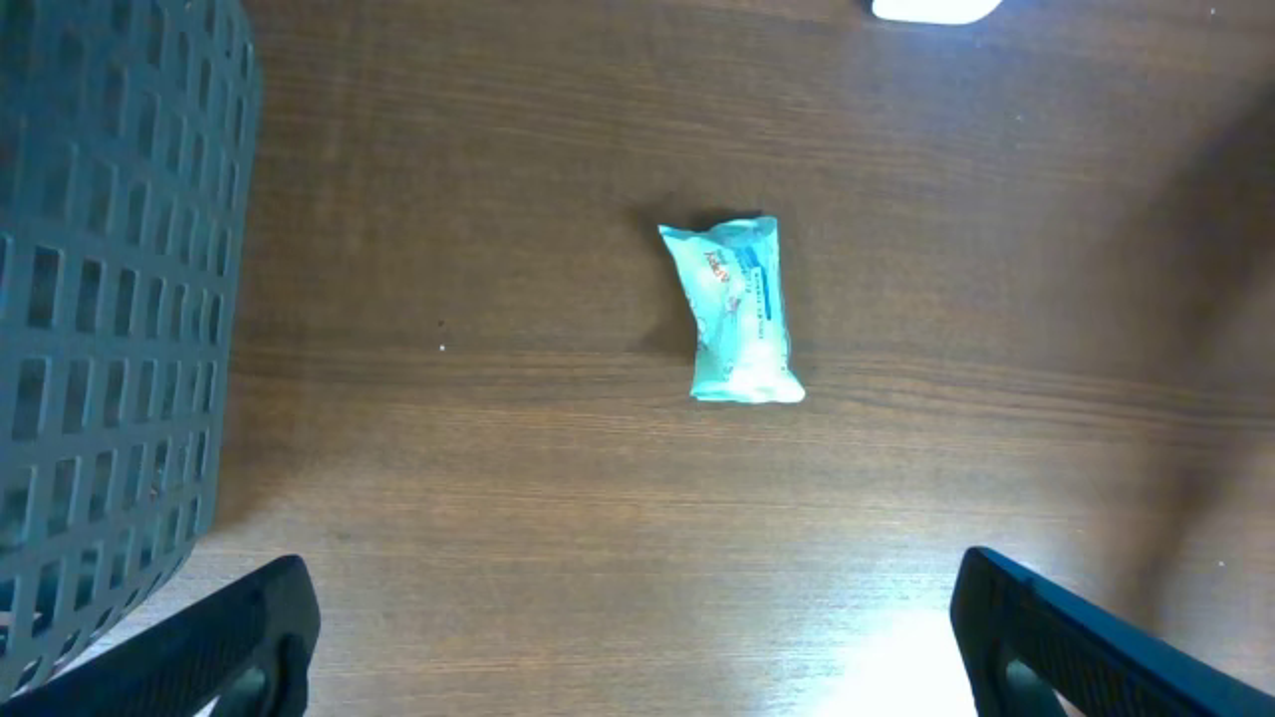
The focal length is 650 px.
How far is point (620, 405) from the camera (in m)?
0.428
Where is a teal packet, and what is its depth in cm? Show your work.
Pixel: (724, 257)
Opposite edges: (718, 225), (746, 400)
Apparent size = √((746 − 718)² + (400 − 225)²) = 177 px
Actual size ≈ 11.3 cm
Depth = focal length × actual size ÷ apparent size = 650 × 11.3 ÷ 177 = 41.5 cm
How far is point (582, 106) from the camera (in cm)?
43.4
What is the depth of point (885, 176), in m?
0.461
